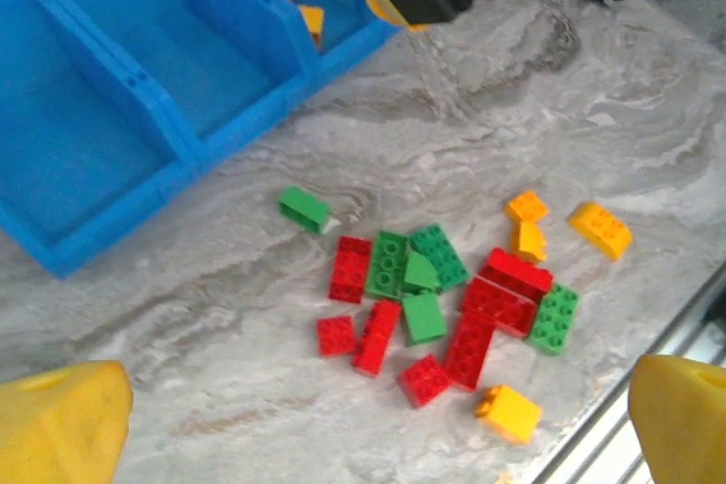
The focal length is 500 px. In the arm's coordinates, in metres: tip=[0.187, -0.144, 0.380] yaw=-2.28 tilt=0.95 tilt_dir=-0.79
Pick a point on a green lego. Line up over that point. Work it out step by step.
Green lego: pixel (300, 204)
Going straight down, the gripper lands at: (327, 449)
Gap right in the picture ≈ -0.035 m
Gap up in the picture ≈ 0.210 m
Picture right, in the arm's axes = (cos(yaw), sin(yaw)) = (cos(-2.28), sin(-2.28)) = (-0.651, -0.759)
Picture up, in the arm's axes = (-sin(yaw), cos(yaw)) = (0.759, -0.651)
Move = gap right × picture right + gap up × picture up = -0.035 × (-0.651, -0.759) + 0.210 × (0.759, -0.651) = (0.182, -0.110) m
Target = tip + move = (0.187, -0.144) + (0.182, -0.110) = (0.369, -0.254) m
Distance to move = √(0.182² + (-0.110)²) = 0.213 m
Lined up before moving (within 0.02 m)? 0.213 ≥ 0.02, so no
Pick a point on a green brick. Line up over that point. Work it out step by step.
Green brick: pixel (430, 242)
Going straight down, the gripper lands at: (327, 449)
Gap right in the picture ≈ 0.093 m
Gap up in the picture ≈ 0.182 m
Picture right, in the arm's axes = (cos(yaw), sin(yaw)) = (cos(-2.28), sin(-2.28)) = (-0.651, -0.759)
Picture up, in the arm's axes = (-sin(yaw), cos(yaw)) = (0.759, -0.651)
Move = gap right × picture right + gap up × picture up = 0.093 × (-0.651, -0.759) + 0.182 × (0.759, -0.651) = (0.078, -0.189) m
Target = tip + move = (0.187, -0.144) + (0.078, -0.189) = (0.265, -0.333) m
Distance to move = √(0.078² + (-0.189)²) = 0.204 m
Lined up before moving (within 0.02 m)? 0.204 ≥ 0.02, so no
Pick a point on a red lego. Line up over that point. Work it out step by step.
Red lego: pixel (424, 379)
Going straight down, the gripper lands at: (327, 449)
Gap right in the picture ≈ 0.077 m
Gap up in the picture ≈ 0.052 m
Picture right, in the arm's axes = (cos(yaw), sin(yaw)) = (cos(-2.28), sin(-2.28)) = (-0.651, -0.759)
Picture up, in the arm's axes = (-sin(yaw), cos(yaw)) = (0.759, -0.651)
Move = gap right × picture right + gap up × picture up = 0.077 × (-0.651, -0.759) + 0.052 × (0.759, -0.651) = (-0.011, -0.092) m
Target = tip + move = (0.187, -0.144) + (-0.011, -0.092) = (0.176, -0.236) m
Distance to move = √((-0.011)² + (-0.092)²) = 0.093 m
Lined up before moving (within 0.02 m)? 0.093 ≥ 0.02, so no
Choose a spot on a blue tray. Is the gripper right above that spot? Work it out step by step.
Blue tray: pixel (129, 64)
Going straight down, the gripper lands at: (327, 449)
Gap right in the picture ≈ -0.189 m
Gap up in the picture ≈ 0.297 m
Picture right, in the arm's axes = (cos(yaw), sin(yaw)) = (cos(-2.28), sin(-2.28)) = (-0.651, -0.759)
Picture up, in the arm's axes = (-sin(yaw), cos(yaw)) = (0.759, -0.651)
Move = gap right × picture right + gap up × picture up = -0.189 × (-0.651, -0.759) + 0.297 × (0.759, -0.651) = (0.348, -0.050) m
Target = tip + move = (0.187, -0.144) + (0.348, -0.050) = (0.535, -0.194) m
Distance to move = √(0.348² + (-0.050)²) = 0.352 m
Lined up (within 0.02 m)? 0.352 ≥ 0.02, so no
